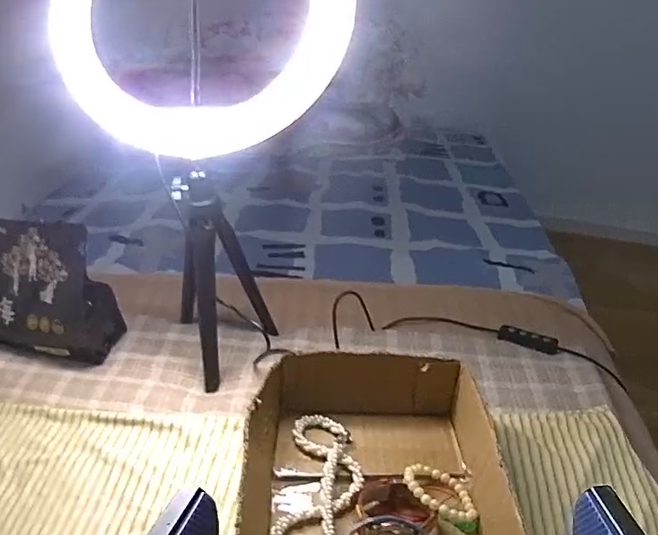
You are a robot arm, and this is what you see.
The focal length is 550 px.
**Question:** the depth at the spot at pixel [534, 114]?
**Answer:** 1631 mm

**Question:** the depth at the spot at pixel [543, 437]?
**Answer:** 448 mm

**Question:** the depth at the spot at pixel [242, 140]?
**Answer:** 469 mm

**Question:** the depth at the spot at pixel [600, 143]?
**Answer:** 1641 mm

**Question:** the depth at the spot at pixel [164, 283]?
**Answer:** 696 mm

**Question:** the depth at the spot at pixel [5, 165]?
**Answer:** 924 mm

